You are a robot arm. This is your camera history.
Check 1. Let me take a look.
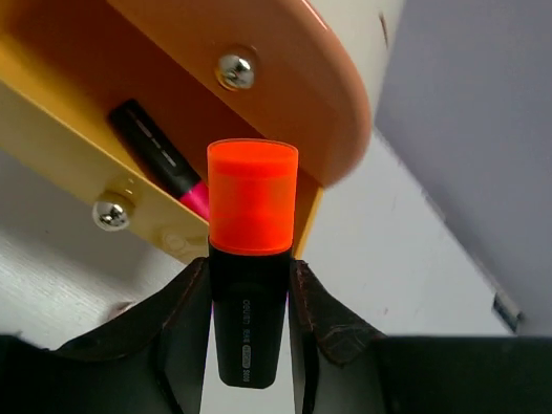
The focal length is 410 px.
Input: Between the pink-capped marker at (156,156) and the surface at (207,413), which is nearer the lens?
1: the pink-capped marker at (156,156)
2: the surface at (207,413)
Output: 1: the pink-capped marker at (156,156)
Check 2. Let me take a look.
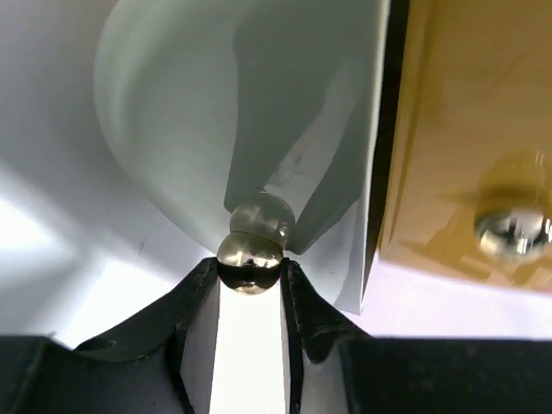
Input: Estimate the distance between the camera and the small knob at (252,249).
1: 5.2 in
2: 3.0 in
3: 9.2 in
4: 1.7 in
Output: 1: 5.2 in
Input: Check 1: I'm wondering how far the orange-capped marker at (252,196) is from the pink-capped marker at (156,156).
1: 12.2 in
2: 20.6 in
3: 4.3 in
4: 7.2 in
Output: 4: 7.2 in
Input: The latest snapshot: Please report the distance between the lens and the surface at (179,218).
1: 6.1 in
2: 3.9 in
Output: 1: 6.1 in
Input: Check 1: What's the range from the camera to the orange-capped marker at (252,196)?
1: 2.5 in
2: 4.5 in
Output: 2: 4.5 in
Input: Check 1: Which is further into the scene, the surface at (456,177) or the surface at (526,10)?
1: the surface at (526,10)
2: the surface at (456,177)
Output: 2: the surface at (456,177)
